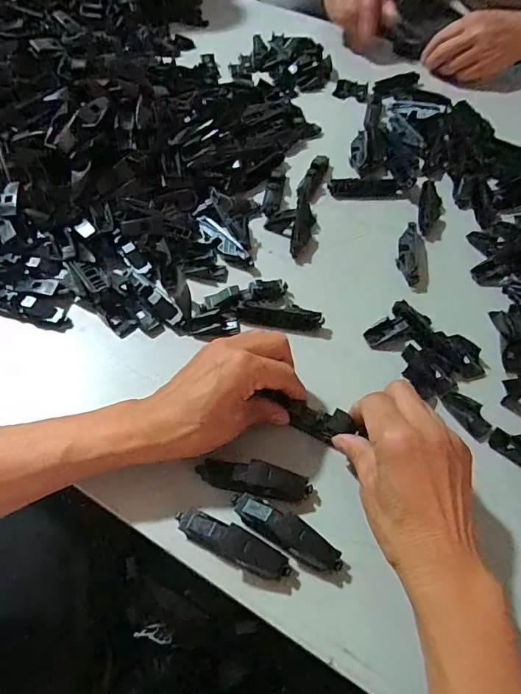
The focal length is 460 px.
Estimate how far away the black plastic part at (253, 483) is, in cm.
32.7
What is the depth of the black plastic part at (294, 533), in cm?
30.6
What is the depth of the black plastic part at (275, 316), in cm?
40.9
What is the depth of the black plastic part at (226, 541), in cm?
30.1
